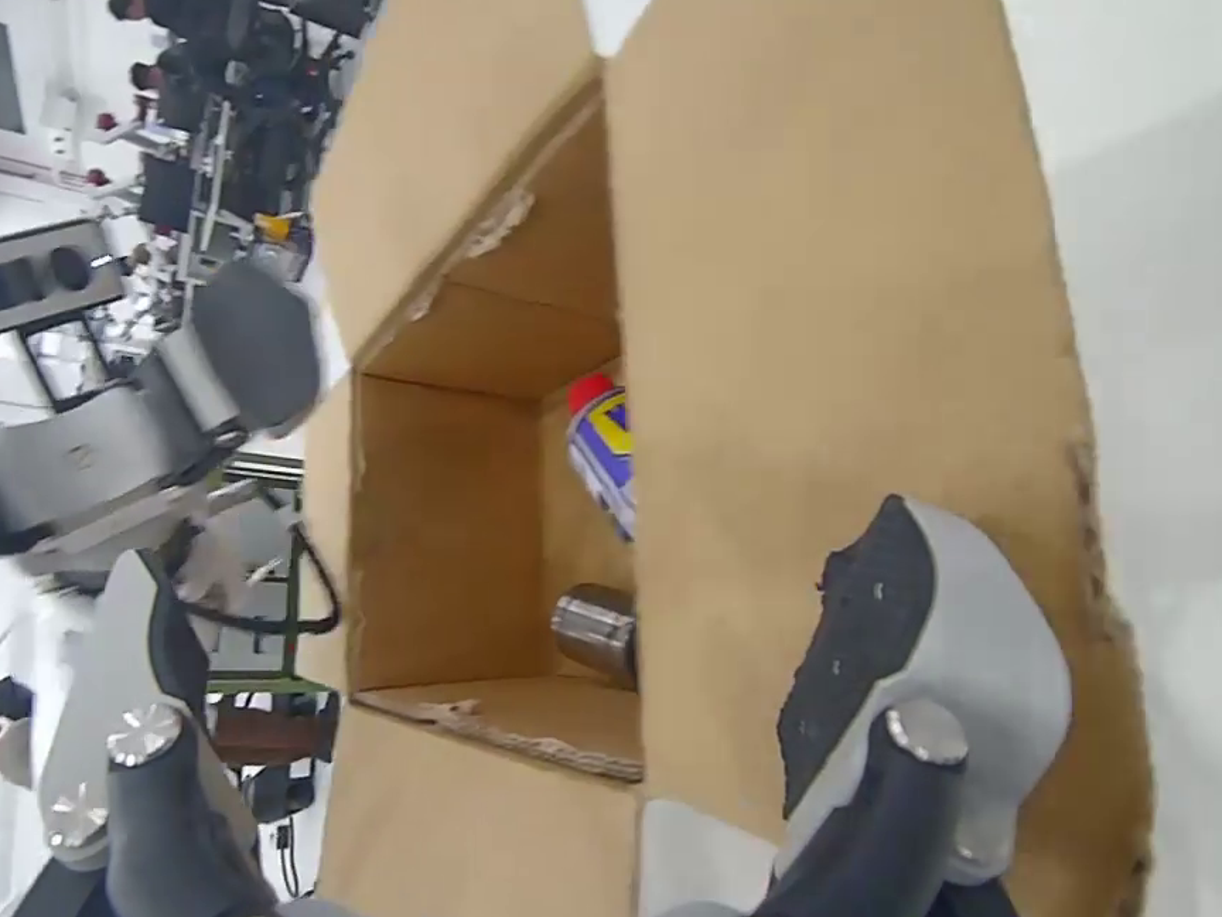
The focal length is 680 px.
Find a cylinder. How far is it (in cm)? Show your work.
Position in the image: (591, 621)
Opposite edges: (593, 585), (593, 668)
Span in the image = 668 - 585 = 83 px
Real span: about 5.0 cm
Depth = focal length * real span / span in the image = 680 * 5.0 / 83 = 41.0 cm
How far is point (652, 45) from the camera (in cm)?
20.8
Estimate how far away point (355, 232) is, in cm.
42.7
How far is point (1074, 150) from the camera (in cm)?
23.0
